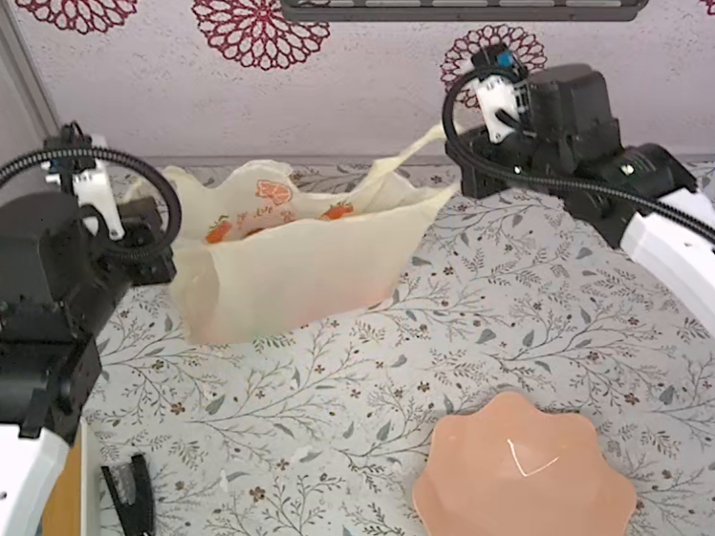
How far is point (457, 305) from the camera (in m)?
1.055
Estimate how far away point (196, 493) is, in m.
0.878
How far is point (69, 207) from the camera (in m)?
0.510
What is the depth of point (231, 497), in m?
0.875
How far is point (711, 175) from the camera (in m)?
1.228
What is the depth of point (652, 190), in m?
0.564
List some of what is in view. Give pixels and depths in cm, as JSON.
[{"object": "pink scalloped bowl", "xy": [508, 479], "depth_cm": 89.1}]
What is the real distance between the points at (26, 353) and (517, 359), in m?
0.685
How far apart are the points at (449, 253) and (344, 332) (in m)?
0.216
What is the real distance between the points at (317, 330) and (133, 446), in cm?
28.7
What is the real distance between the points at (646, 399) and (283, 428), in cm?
48.9
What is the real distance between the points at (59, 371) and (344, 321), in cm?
59.1
